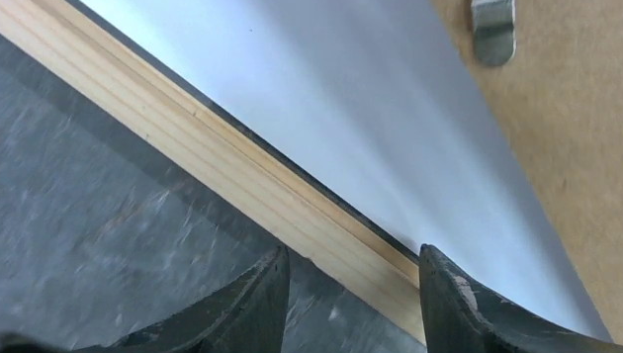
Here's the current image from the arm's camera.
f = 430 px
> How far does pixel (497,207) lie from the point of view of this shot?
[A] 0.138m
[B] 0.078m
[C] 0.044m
[A]
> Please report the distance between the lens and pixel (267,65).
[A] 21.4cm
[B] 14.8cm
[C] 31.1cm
[B]
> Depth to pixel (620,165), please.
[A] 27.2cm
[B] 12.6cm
[B]
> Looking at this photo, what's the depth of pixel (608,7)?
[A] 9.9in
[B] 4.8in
[B]
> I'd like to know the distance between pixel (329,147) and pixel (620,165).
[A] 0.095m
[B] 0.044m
[A]
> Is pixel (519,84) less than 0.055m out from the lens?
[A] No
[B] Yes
[A]
